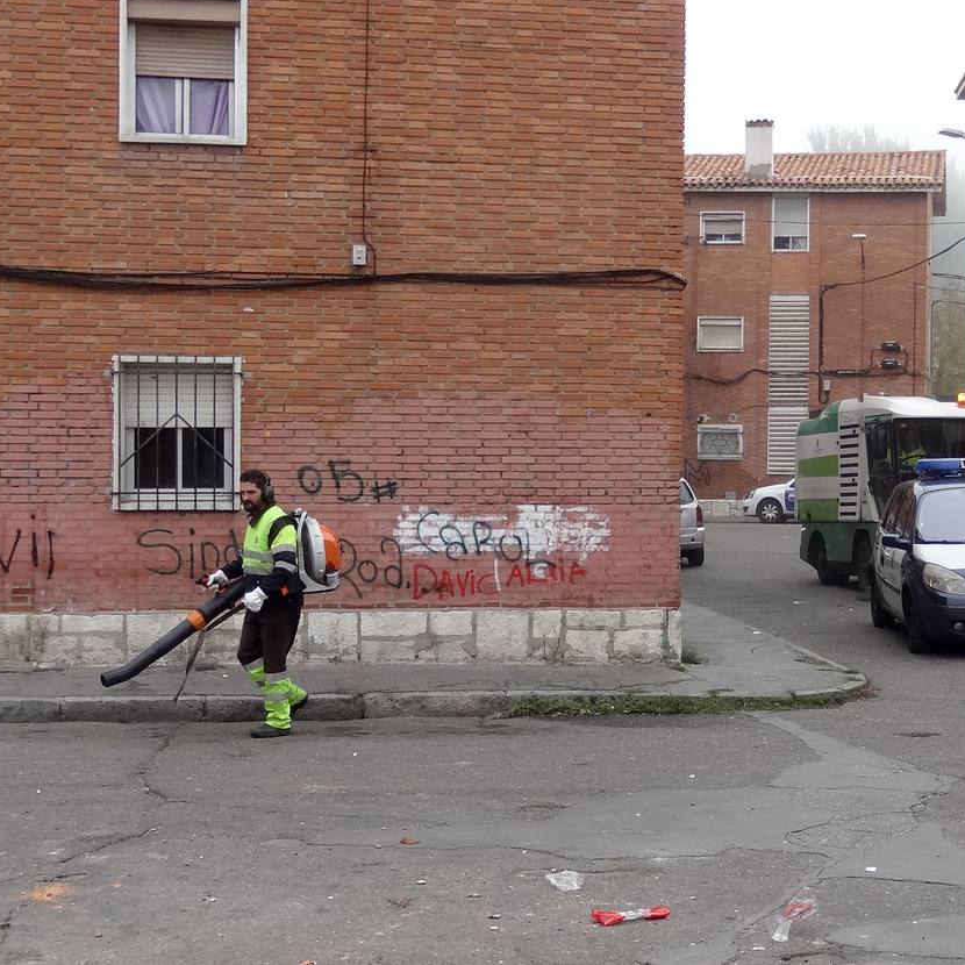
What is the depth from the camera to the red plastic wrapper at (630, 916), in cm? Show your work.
Edges: (590, 918), (670, 913)
Actual size parallel to the image plane ~ 30.4 cm
Size in the image = sqrt((670 - 590)**2 + (918 - 913)**2) = 80 px
Focal length ~ 1600 px
Depth = focal length * actual size / size in the image = 1600 * 30.4 / 80 = 608.0 cm
